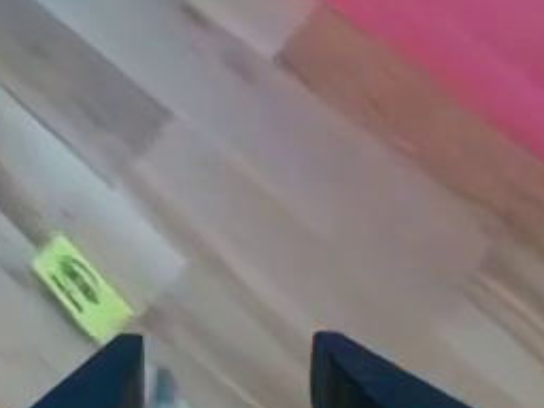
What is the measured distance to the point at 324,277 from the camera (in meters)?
0.283

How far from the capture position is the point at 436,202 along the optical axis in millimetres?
282

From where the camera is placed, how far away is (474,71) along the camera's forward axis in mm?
292

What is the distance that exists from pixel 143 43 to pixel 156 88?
2.4 centimetres

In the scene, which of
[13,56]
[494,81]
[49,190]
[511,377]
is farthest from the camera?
[13,56]

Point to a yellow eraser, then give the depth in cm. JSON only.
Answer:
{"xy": [83, 292], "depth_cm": 29.4}

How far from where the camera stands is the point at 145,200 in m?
0.304

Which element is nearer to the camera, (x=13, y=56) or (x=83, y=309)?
(x=83, y=309)

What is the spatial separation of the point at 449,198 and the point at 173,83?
0.129 meters

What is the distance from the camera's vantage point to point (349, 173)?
0.956 feet

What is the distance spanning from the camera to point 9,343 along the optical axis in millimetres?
300

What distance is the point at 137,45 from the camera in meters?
0.323

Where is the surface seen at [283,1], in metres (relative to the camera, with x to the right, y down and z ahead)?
(0.004, -0.089, 0.314)

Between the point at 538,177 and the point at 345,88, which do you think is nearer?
the point at 538,177

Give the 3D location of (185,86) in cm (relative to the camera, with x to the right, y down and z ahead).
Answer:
(-4.0, -5.3, 31.4)

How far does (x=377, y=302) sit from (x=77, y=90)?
0.554 feet

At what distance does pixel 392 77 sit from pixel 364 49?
17 millimetres

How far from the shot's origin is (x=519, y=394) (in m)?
0.261
